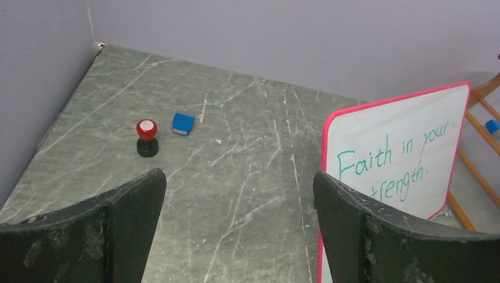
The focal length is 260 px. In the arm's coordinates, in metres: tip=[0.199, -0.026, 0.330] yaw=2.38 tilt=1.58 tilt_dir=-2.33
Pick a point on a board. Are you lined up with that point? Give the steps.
Board: at (391, 138)
Where the gripper would land if lowered vertically: below the picture
Offset right in the picture ≈ 0.271 m
Offset up in the picture ≈ 0.184 m
Picture right, in the arm's axes = (cos(yaw), sin(yaw)) = (cos(2.38), sin(2.38)) = (-0.724, 0.690)
Picture up, in the arm's axes = (-sin(yaw), cos(yaw)) = (-0.690, -0.724)
Move = offset right × picture right + offset up × picture up = 0.271 × (-0.724, 0.690) + 0.184 × (-0.690, -0.724) = (-0.323, 0.054) m
Goal = tip + move = (0.199, -0.026) + (-0.323, 0.054) = (-0.124, 0.028) m
Length of the move = √((-0.323)² + 0.054²) = 0.327 m
Lined up (within 0.02 m)? 0.327 ≥ 0.02, so no
